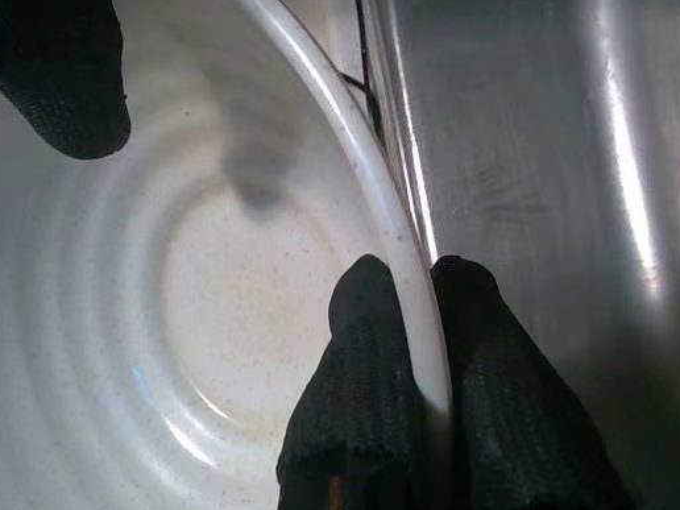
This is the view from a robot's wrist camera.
- Is point (635,120) out past 60 cm from the camera?
- nope
- Is point (131,291) out past 9.7 cm from the camera?
- yep
- Is point (538,399) out past 3 cm from the camera?
- yep
- Is point (515,335) out past 14 cm from the camera?
- nope
